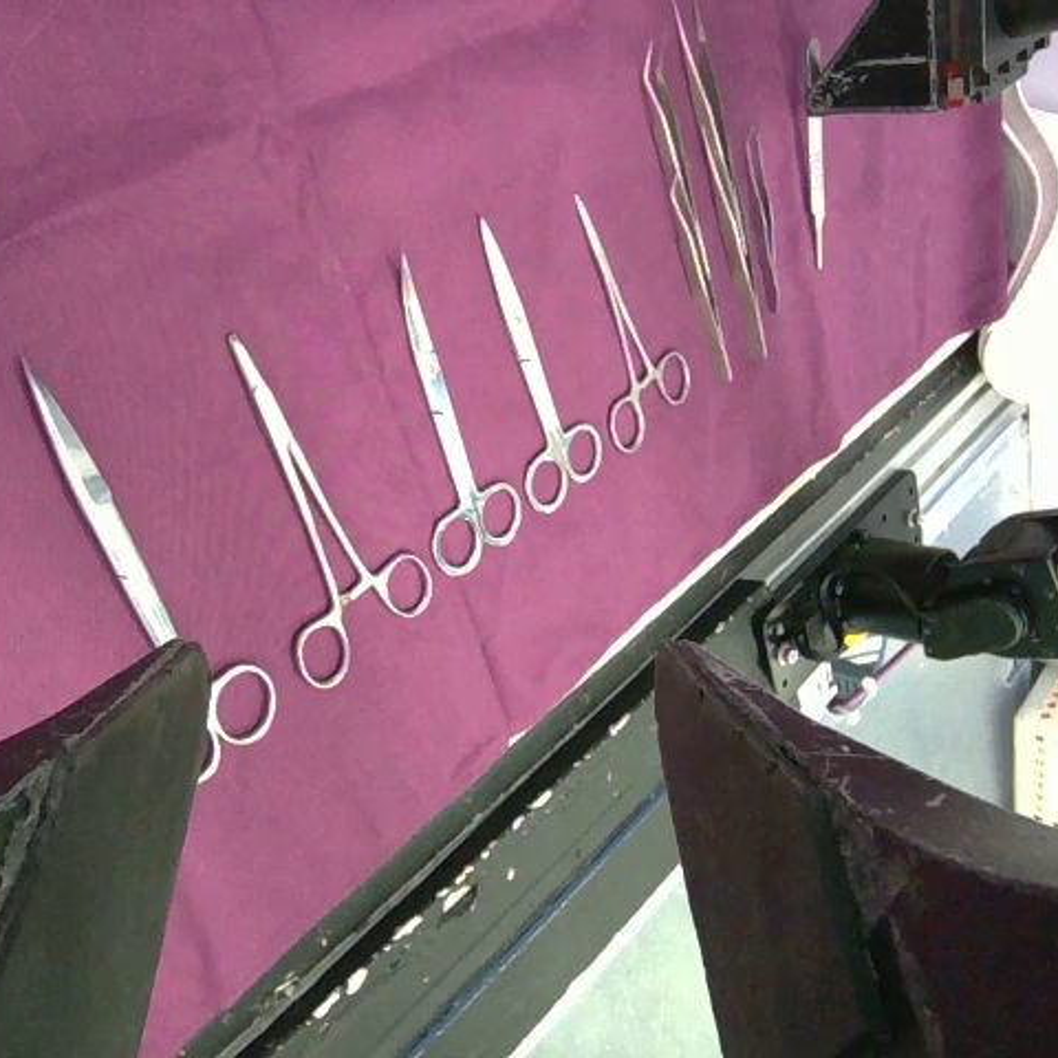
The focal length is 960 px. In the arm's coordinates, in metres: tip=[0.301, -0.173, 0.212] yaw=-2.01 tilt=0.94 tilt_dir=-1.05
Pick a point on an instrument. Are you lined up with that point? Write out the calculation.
Instrument: pixel (84, 479)
Spot straight below the gripper: (43, 519)
Error right in the picture ~ 0.014 m
Error up in the picture ~ 0.012 m
Picture right, in the arm's axes = (cos(yaw), sin(yaw)) = (cos(-2.01), sin(-2.01)) = (-0.425, -0.905)
Picture up, in the arm's axes = (-sin(yaw), cos(yaw)) = (0.905, -0.425)
Move = error right * picture right + error up * picture up = 0.014 * (-0.425, -0.905) + 0.012 * (0.905, -0.425) = (0.005, -0.018) m
New position = tip + move = (0.301, -0.173) + (0.005, -0.018) = (0.306, -0.191) m
Length of the move = sqrt(0.005**2 + (-0.018)**2) = 0.019 m
Lined up (within 0.02 m)? 0.019 < 0.02, so yes
